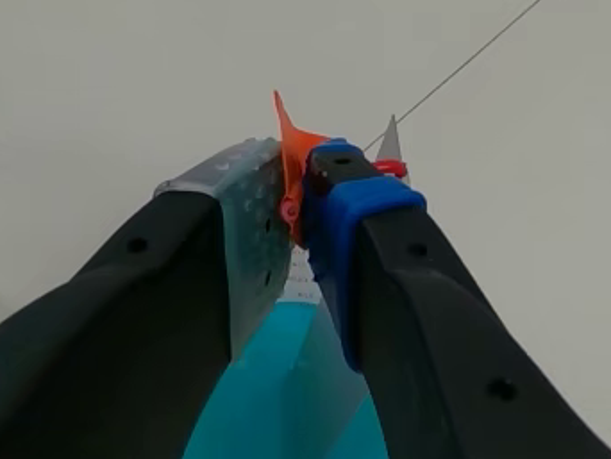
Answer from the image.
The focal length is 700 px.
**Let me know whether the spot at pixel 120,334 is farther from the camera than 50 mm.
A) No
B) Yes**
B

**How far is it from the spot at pixel 213,184 over to the spot at pixel 13,215?
A) 108 mm
B) 233 mm
C) 506 mm**
B

**Depth reading at the spot at pixel 213,184?
A) 74 mm
B) 108 mm
C) 158 mm
D) 50 mm**
B

